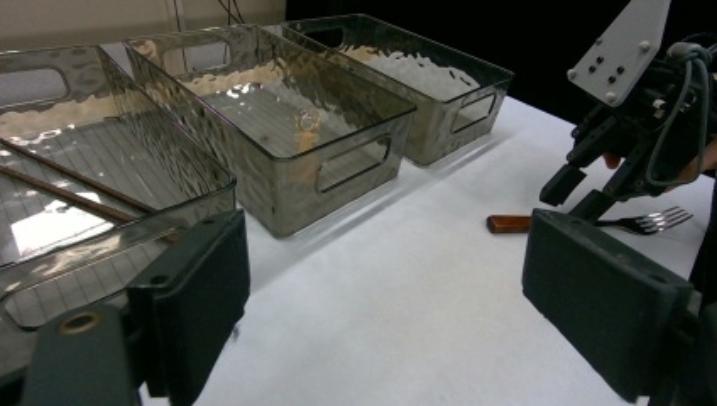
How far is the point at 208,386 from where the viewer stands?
0.657 feet

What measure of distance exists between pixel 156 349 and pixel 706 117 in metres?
0.332

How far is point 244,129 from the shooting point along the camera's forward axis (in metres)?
0.402

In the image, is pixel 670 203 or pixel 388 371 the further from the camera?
pixel 670 203

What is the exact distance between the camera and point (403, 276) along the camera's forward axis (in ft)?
0.909

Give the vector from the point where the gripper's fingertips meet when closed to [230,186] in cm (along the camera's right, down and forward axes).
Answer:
(-8.4, -1.7, 10.0)

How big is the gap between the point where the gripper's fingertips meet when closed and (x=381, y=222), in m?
0.207

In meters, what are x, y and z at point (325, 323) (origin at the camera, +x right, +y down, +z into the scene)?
(-0.021, 0.078, 0.239)

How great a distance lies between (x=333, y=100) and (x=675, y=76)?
28.9 centimetres

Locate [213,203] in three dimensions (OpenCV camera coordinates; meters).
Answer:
(-0.083, 0.000, 0.211)

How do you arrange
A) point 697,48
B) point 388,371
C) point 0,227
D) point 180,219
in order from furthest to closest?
point 0,227 > point 697,48 > point 388,371 > point 180,219

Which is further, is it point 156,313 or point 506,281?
point 506,281

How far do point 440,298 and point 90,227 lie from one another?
26.3 cm

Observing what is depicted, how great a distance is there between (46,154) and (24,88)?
62 millimetres

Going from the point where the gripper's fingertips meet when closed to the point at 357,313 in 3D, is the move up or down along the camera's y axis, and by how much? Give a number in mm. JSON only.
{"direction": "down", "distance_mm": 67}

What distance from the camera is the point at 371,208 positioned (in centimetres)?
33.1

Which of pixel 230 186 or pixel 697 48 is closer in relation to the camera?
pixel 230 186

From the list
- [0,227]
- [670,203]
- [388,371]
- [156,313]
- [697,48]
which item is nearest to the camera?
[156,313]

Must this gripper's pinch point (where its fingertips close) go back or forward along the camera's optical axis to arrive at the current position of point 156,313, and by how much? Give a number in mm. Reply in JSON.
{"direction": "back", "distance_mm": 53}

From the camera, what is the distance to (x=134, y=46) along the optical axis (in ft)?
1.204

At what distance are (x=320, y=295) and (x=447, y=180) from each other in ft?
0.636

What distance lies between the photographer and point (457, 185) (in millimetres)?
378

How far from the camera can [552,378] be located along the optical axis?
0.750ft

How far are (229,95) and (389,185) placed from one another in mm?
245

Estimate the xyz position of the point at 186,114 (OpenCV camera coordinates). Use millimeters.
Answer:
(-147, -77, 314)

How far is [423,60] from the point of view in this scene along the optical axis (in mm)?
512

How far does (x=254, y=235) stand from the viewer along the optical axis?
11.36 inches
